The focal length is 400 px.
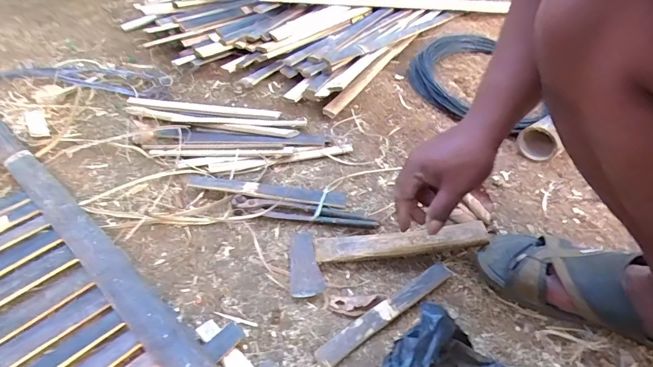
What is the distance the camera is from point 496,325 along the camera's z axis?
48.4 cm

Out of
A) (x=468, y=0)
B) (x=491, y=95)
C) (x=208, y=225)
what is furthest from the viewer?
(x=468, y=0)

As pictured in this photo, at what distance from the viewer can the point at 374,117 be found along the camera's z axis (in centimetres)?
78.6

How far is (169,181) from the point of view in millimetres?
637

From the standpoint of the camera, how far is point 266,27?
3.006 ft

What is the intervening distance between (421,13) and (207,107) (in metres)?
0.678

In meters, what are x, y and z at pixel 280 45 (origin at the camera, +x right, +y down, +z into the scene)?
(-0.098, -0.293, 0.842)

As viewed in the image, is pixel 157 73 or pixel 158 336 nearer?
pixel 158 336

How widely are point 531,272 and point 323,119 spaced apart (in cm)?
44.7

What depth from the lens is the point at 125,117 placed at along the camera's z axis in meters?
0.764

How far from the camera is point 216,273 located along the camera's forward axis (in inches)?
20.83

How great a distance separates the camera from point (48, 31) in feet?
3.356

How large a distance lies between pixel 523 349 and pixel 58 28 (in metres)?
1.253

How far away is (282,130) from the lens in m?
0.702

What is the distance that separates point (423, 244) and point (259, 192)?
0.825ft

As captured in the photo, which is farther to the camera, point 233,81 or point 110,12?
point 110,12

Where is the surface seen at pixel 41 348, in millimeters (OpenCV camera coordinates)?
(-312, 181, 436)

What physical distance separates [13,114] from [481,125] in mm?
839

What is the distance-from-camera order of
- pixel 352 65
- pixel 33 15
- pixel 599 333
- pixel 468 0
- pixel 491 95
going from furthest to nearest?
pixel 468 0 > pixel 33 15 > pixel 352 65 > pixel 599 333 > pixel 491 95

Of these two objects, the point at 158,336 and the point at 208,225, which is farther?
the point at 208,225

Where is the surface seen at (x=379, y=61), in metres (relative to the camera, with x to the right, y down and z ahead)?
(0.119, -0.272, 0.883)

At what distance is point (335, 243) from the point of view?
1.781 ft

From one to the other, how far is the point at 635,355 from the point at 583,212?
222 mm
